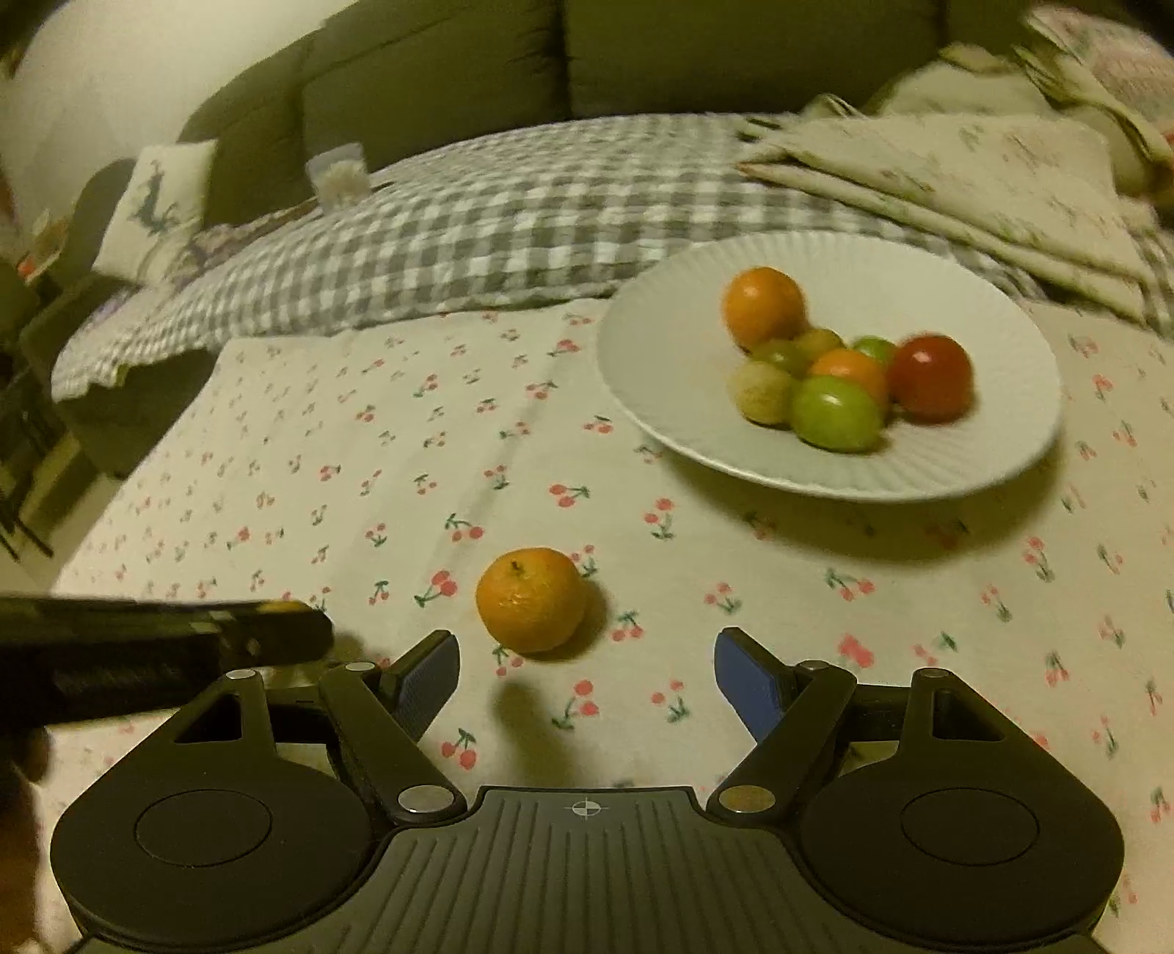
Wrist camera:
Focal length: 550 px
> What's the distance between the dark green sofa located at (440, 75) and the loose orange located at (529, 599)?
94.5 centimetres
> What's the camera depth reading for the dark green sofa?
68.5 centimetres
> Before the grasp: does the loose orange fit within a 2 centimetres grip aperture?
no
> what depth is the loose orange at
17.1 centimetres
